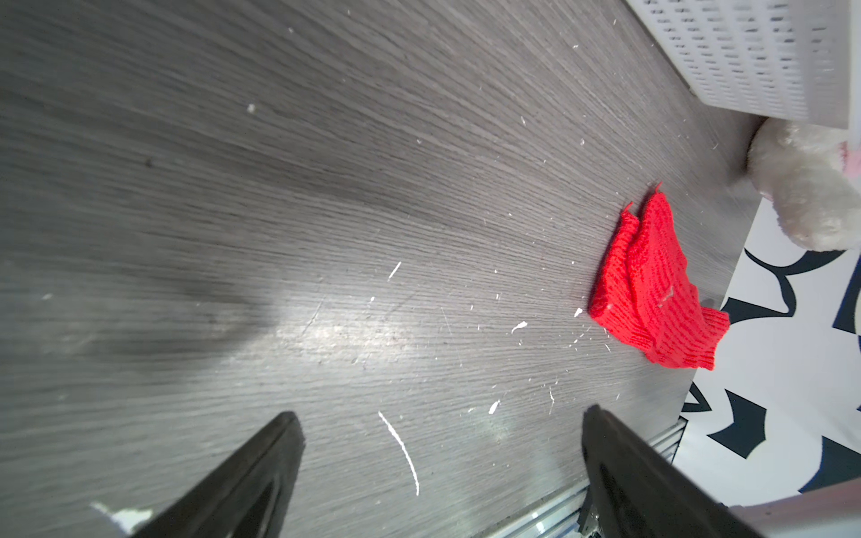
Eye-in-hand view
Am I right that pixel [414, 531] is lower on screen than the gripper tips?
Yep.

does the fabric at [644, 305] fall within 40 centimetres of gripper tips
Yep.

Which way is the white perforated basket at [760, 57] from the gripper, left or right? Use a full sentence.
The side of the gripper that the white perforated basket at [760, 57] is on is the right.

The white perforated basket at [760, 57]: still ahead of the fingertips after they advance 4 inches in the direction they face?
Yep.

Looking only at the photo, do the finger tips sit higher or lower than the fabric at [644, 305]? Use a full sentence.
The finger tips are lower in the photo.

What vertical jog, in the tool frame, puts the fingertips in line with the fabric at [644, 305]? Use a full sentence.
The TCP, moving up or down in the gripper's frame to center on the fabric at [644, 305], needs to go 8.4 centimetres down.

